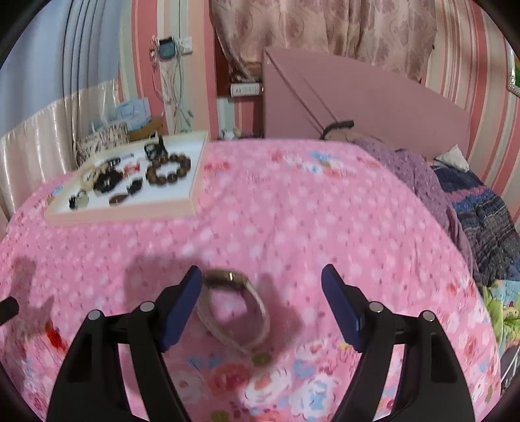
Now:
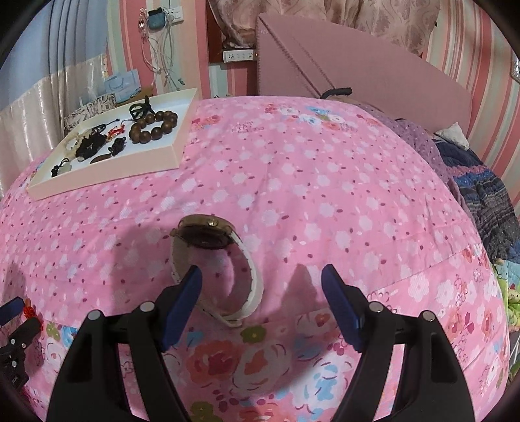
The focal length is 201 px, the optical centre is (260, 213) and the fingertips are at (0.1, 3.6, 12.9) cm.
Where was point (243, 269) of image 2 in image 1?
[254, 310]
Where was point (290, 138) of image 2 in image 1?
[294, 190]
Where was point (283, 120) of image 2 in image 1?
[288, 170]
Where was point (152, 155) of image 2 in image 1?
[172, 204]
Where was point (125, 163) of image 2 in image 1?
[146, 209]
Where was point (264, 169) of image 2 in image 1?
[271, 222]
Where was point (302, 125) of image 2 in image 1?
[305, 175]
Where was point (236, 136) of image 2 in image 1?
[246, 187]
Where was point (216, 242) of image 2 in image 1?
[232, 287]
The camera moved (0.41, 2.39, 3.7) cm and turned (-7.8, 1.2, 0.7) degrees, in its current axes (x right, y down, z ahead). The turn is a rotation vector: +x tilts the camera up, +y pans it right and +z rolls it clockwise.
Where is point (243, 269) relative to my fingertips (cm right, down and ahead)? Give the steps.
Match in image 1: (254, 310)
Lens distortion: small
Without the rotation = (254, 310) rotated by (7.8, -1.2, -0.7) degrees = (251, 278)
Shift in y = 278 − 269 = 9 px, too small to triangulate
Estimated depth ≈ 14.3 cm
Right of the camera = (x − centre x) × depth ÷ focal length = (243 − 260) × 14.3 ÷ 201 = -1.2 cm
Down from the camera = (y − centre y) × depth ÷ focal length = (269 − 213) × 14.3 ÷ 201 = 4.0 cm
From the fingertips = (right, down, depth) − fingertips = (-1.2, 4.0, 14.3) − (0.1, 3.6, 12.9) = (-1.3, 0.4, 1.4) cm
If I closed now, would that point be between the fingertips? maybe
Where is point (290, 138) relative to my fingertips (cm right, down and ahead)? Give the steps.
Match in image 1: (294, 190)
Lens distortion: too large to triangulate
Estimated depth ≈ 24.8 cm
Right of the camera ≈ 4.0 cm
Down from the camera ≈ -9.9 cm
From the fingertips = (right, down, depth) − fingertips = (4.0, -9.9, 24.8) − (0.1, 3.6, 12.9) = (3.9, -13.5, 11.9) cm
If I closed now, would that point be between the fingertips? no
